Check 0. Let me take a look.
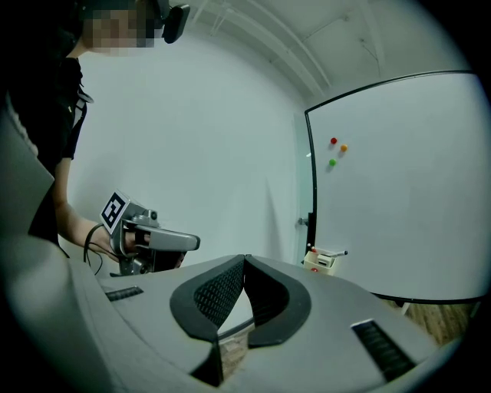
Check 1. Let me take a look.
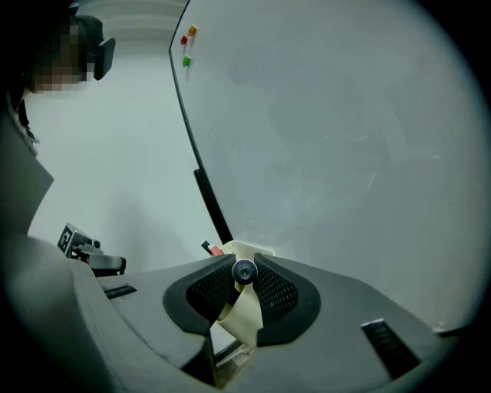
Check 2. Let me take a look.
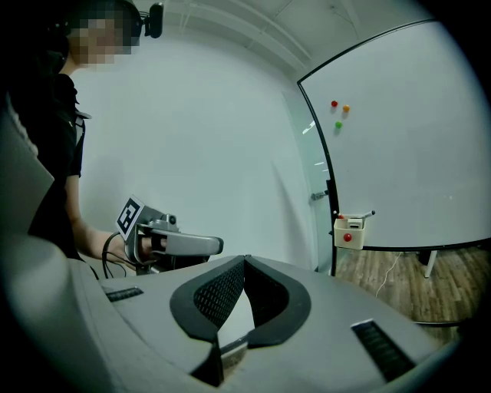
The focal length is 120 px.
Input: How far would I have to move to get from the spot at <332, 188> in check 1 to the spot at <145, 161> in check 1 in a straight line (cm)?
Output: Around 76.6 cm.
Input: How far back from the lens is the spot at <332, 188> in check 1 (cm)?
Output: Roughly 6.9 cm.
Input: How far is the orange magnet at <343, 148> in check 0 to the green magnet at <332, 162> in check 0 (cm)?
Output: Just about 7.8 cm.
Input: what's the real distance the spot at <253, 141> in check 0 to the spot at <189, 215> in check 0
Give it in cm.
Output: Roughly 72.4 cm.
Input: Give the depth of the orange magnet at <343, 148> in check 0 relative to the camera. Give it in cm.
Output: Approximately 39.1 cm.
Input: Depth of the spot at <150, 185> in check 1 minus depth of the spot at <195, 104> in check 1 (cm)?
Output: 33.2 cm more distance.
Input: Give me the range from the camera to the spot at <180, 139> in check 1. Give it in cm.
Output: It's roughly 63.6 cm from the lens.
